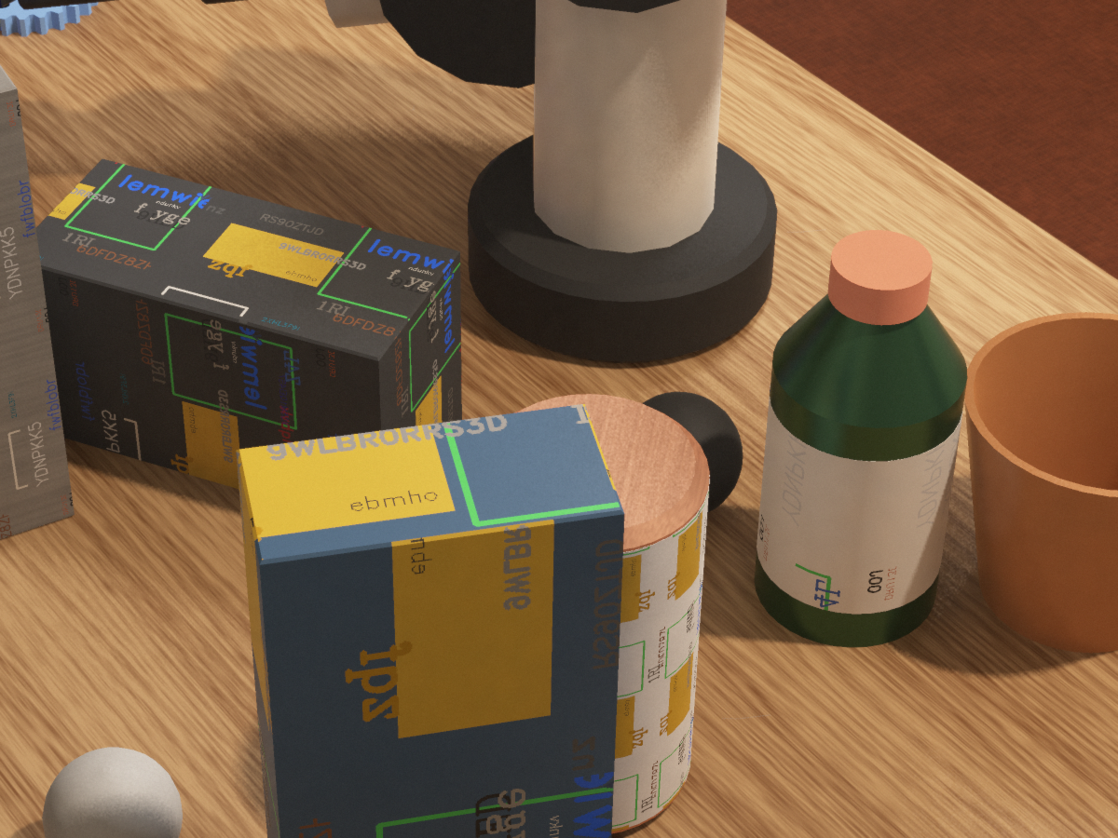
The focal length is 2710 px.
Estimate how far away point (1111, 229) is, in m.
2.439
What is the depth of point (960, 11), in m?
2.722
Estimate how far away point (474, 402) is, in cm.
95.8
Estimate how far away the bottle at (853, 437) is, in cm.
82.3
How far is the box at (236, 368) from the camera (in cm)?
91.6
